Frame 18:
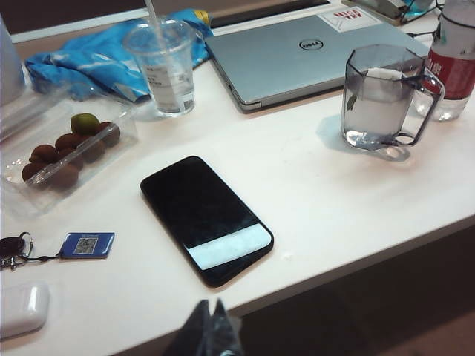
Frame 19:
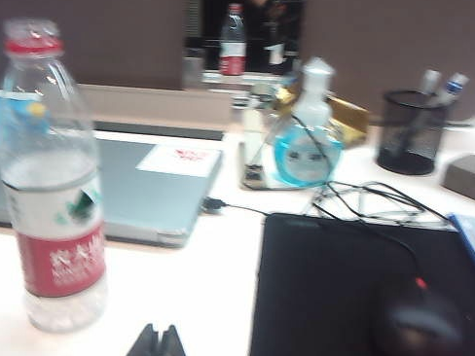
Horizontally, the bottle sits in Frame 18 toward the right.
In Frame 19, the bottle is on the left.
